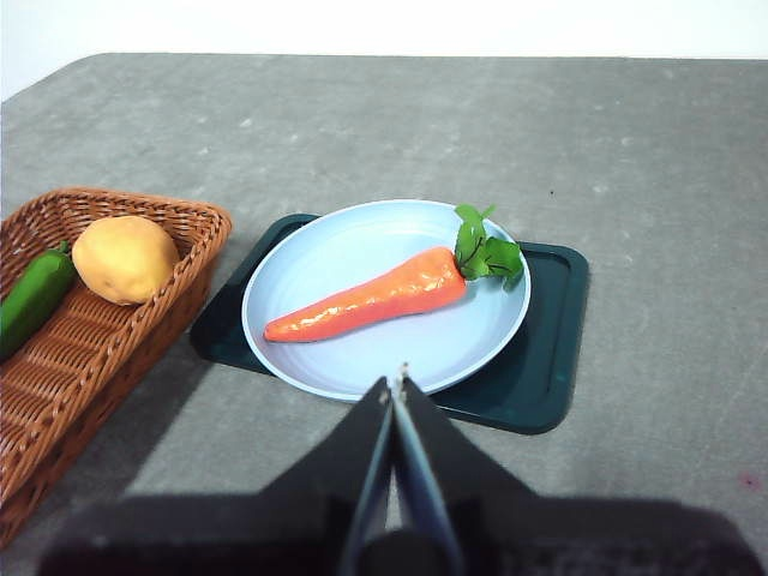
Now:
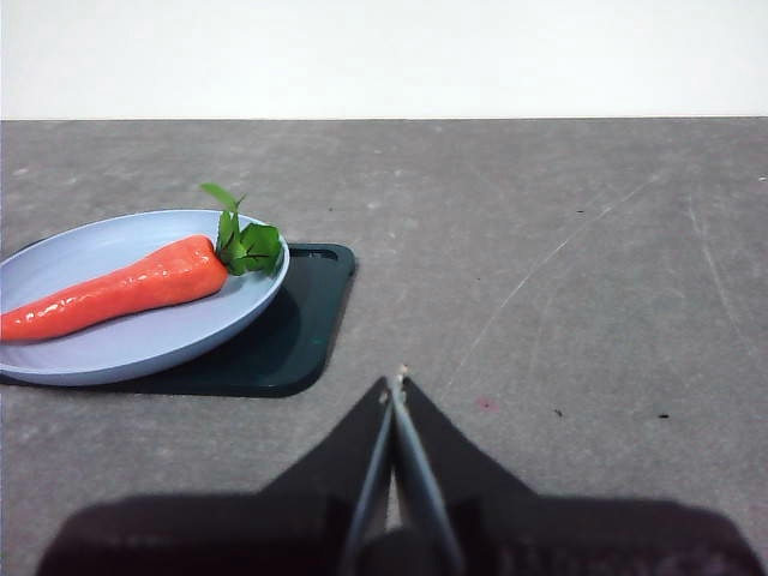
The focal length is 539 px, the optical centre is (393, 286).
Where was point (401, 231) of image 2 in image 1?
[636, 229]
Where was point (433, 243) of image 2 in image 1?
[675, 250]
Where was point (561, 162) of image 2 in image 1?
out of view
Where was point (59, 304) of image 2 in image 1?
[327, 312]
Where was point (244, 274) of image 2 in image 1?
[476, 279]
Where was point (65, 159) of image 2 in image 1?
[282, 108]
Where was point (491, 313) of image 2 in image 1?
[751, 360]
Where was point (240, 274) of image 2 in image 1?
[473, 279]
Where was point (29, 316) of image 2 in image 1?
[303, 322]
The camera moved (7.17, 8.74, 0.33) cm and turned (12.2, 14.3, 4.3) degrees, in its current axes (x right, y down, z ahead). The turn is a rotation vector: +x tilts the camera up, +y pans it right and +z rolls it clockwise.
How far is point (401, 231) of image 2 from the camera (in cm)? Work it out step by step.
Match in image 1: (636, 229)
Lens distortion: small
Corrected for the turn = (636, 229) rotated by (-12.2, -14.3, -4.3) degrees = (487, 333)
Parallax in y = 333 - 231 = 102 px
Pixels from centre = 333 - 286 = 47 px
Depth = (focal length * move down - pixels from centre * move ahead) / parallax = (539 * 8.74 - 47 * 0.33) / 102 = (4710.86 - 15.51) / 102 = 4695.35 / 102 = 46.0 cm
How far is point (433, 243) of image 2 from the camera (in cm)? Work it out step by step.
Match in image 1: (675, 250)
Lens distortion: small
Corrected for the turn = (675, 250) rotated by (-12.2, -14.3, -4.3) degrees = (522, 349)
Parallax in y = 349 - 243 = 106 px
Pixels from centre = 349 - 286 = 63 px
Depth = (focal length * move down - pixels from centre * move ahead) / parallax = (539 * 8.74 - 63 * 0.33) / 106 = (4710.86 - 20.79) / 106 = 4690.07 / 106 = 44.2 cm
